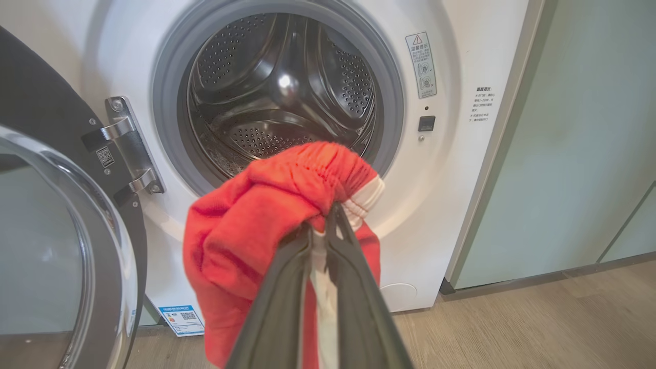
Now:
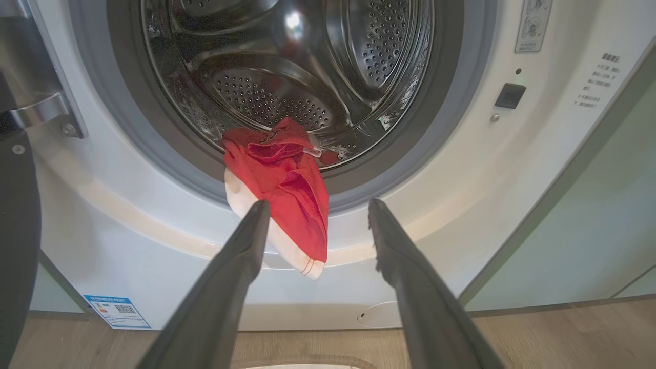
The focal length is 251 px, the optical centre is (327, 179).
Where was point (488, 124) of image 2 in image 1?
[418, 143]
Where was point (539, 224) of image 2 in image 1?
[487, 205]
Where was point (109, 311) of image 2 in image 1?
[176, 320]
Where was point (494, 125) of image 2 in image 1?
[422, 143]
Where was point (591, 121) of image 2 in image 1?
[489, 128]
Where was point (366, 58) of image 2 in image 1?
[345, 98]
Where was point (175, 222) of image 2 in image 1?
hidden
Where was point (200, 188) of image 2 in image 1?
hidden
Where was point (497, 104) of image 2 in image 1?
[419, 130]
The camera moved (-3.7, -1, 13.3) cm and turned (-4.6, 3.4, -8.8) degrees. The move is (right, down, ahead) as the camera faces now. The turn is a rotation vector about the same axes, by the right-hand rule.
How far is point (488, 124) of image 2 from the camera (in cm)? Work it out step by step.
In image 1: (418, 143)
Lens distortion: small
Corrected for the turn = (418, 143) rotated by (4.6, -3.4, 8.8) degrees = (408, 136)
Disparity in x = 408 − 488 = -80 px
Pixels from centre = 408 − 327 = 81 px
Depth = (focal length × move right − pixels from centre × move ahead) / disparity = (251 × (-3.7) − 81 × 13.3) / (-80) = (-928.7 − 1077.3) / (-80) = -2006 / (-80) = 25.1 cm
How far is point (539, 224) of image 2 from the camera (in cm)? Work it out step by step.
In image 1: (487, 205)
Lens distortion: too large to triangulate
Depth ≈ 33.4 cm
